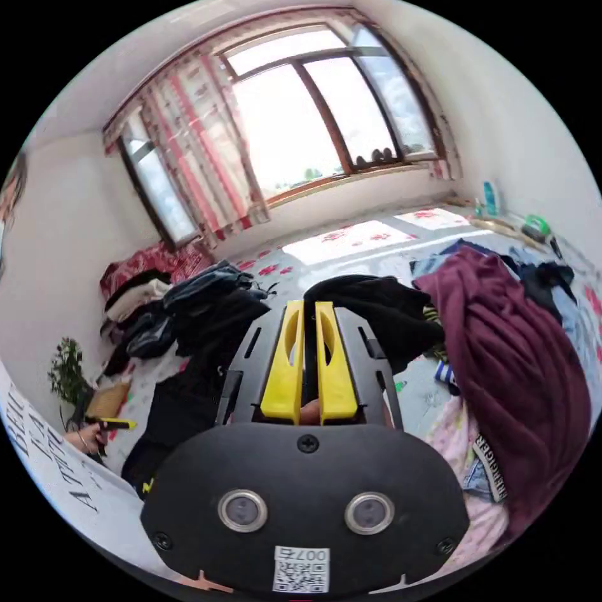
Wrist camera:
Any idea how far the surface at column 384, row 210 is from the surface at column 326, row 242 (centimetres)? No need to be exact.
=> ~77 cm
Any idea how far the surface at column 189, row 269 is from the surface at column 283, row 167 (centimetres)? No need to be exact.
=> ~142 cm
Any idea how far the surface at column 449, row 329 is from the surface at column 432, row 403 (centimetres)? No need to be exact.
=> ~16 cm
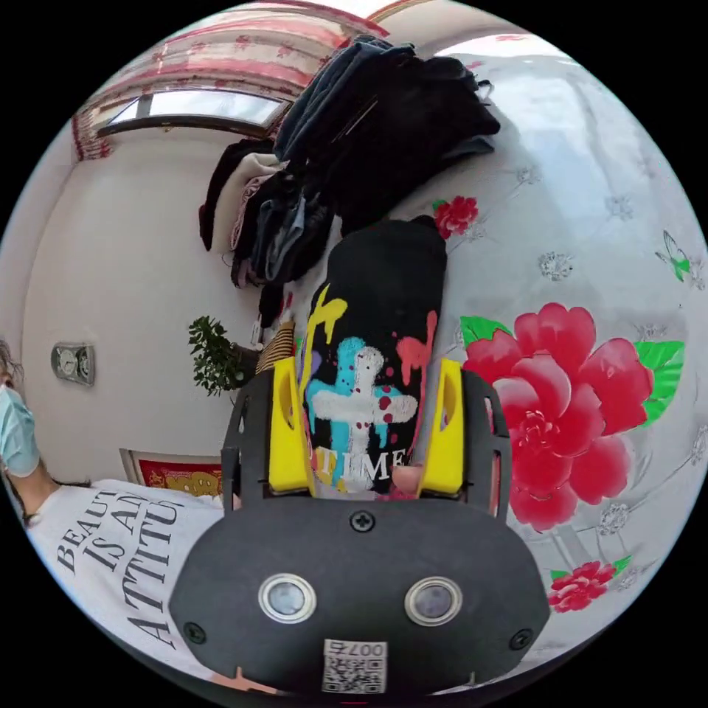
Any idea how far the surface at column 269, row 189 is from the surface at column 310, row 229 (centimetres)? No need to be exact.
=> ~18 cm
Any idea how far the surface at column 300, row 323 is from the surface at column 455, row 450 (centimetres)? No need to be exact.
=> ~70 cm
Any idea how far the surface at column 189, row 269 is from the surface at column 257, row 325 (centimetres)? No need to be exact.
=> ~72 cm
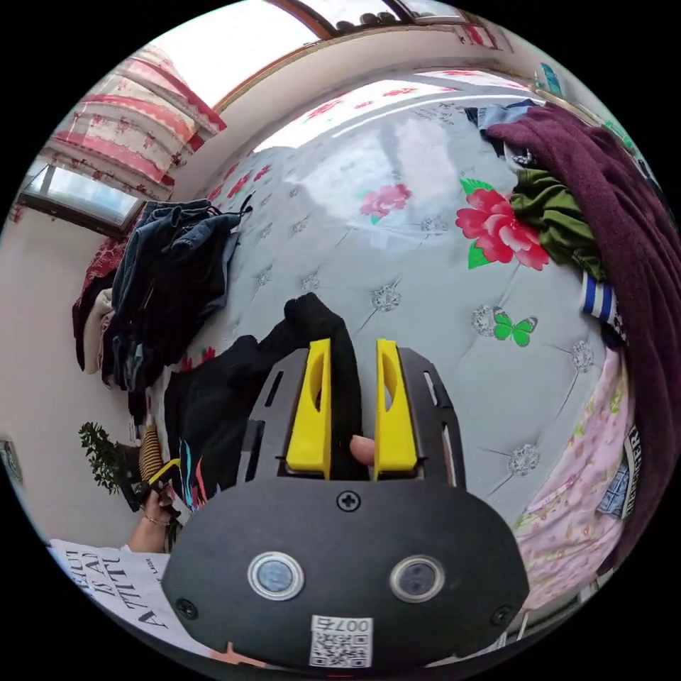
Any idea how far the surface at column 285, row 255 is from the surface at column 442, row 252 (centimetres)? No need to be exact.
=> ~25 cm
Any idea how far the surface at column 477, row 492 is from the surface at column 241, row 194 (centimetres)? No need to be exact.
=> ~96 cm
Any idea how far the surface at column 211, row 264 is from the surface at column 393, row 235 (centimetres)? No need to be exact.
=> ~36 cm
